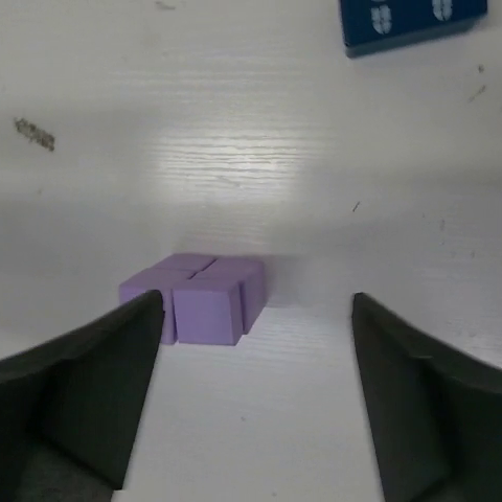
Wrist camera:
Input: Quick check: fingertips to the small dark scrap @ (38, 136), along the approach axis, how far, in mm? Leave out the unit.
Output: 138
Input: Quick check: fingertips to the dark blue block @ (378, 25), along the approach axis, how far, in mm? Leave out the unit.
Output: 107
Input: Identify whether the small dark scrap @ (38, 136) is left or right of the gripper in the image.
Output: left
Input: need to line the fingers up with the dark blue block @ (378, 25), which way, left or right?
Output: right
